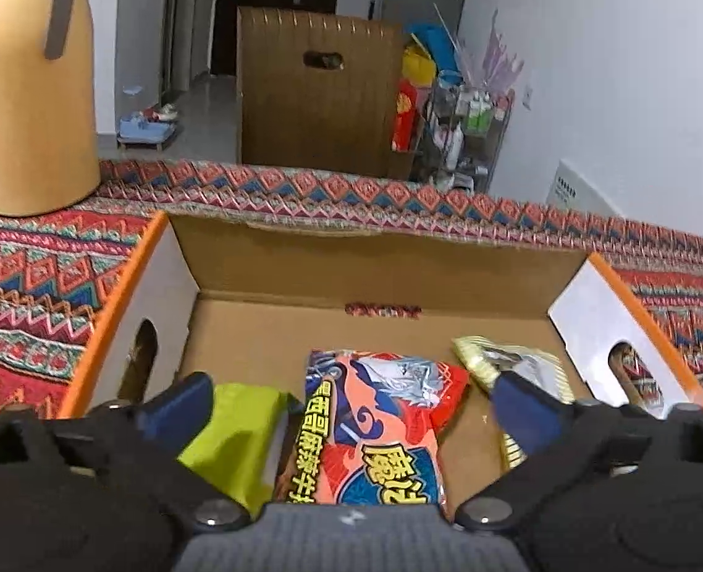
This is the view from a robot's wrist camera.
<question>Work out how far the lime-green packet located at (239, 431) is from the camera's viewpoint. Report lengths in inches.</question>
<answer>Somewhere near 7.1 in.</answer>
<question>Depth order question: does the open cardboard box located at (372, 245) come after the red-orange snack bag located at (380, 431) going away from the camera?</question>
<answer>yes</answer>
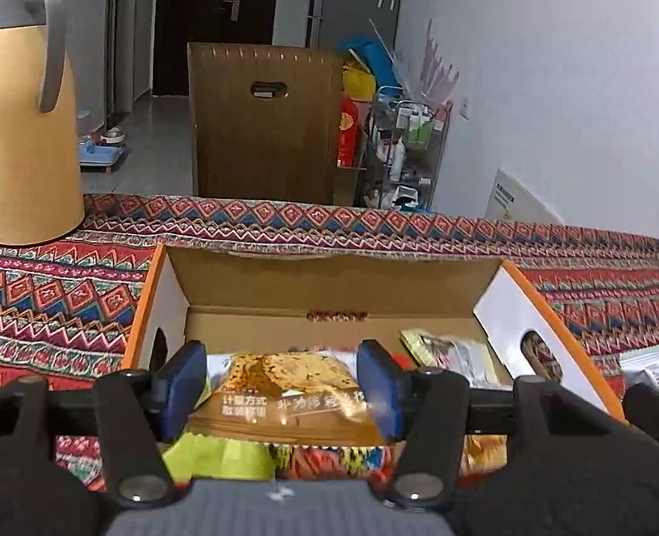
<question>Work out how far the green packet located at (218, 457) is from the camera's viewpoint. Report lengths in inches.</question>
<answer>Somewhere near 8.3 in.</answer>
<question>Depth order question: does the open cardboard box located at (334, 299) come after the point at (223, 229) going away from the camera?</question>
<answer>no</answer>
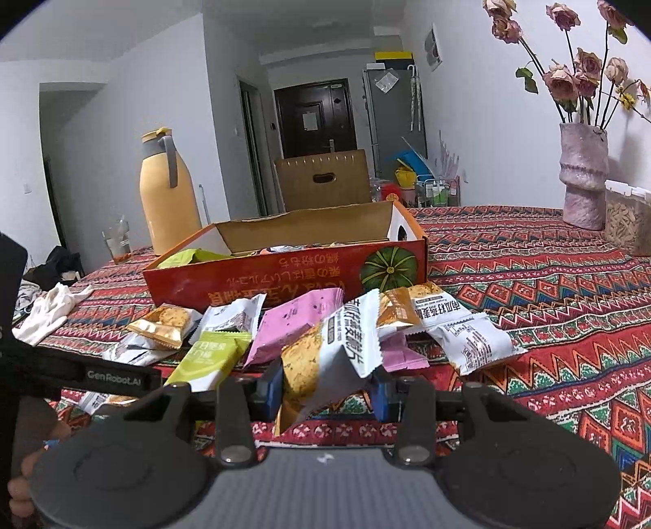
<question>Work out how far the red-orange cardboard box located at (285, 285) is from the camera's viewpoint. Report lengths in inches.</question>
<answer>Somewhere near 12.2 in.</answer>
<question>Depth order question: does the point at (394, 337) come after the point at (202, 339) going away from the camera?</question>
<answer>no</answer>
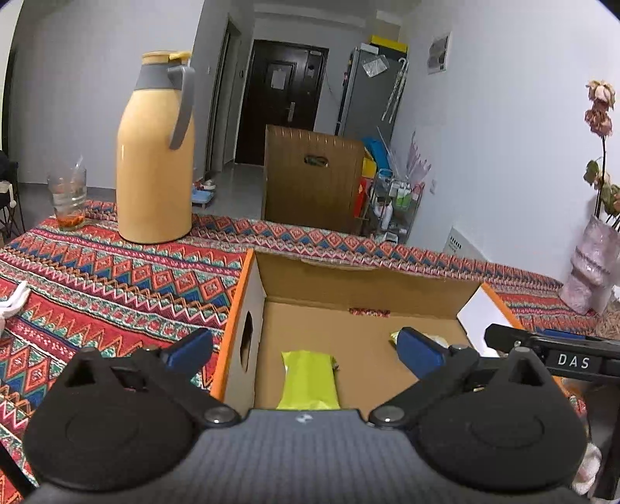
<question>Work out how far the brown chair located at (312, 180) is from the camera's viewpoint. Report lengths in inches.</question>
<answer>Somewhere near 41.7 in.</answer>
<question>Depth order question: does the point at (453, 372) come after the open cardboard box located at (360, 283) going away from the camera?</question>
<answer>no</answer>
